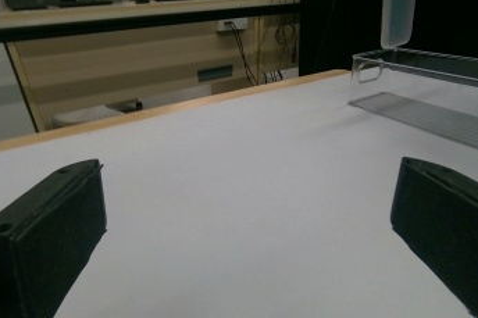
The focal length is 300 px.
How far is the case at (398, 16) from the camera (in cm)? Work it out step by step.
Real size ≈ 3.5 cm
Opposite edges: (383, 15), (413, 17)
Size in pixels = √((413 - 383)² + (17 - 15)²) = 30 px
Distance from the camera = focal length · real size / size in pixels = 300 · 3.5 / 30 = 35.0 cm
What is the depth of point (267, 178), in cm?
29.9
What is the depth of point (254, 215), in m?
0.25
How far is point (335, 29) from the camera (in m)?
1.32
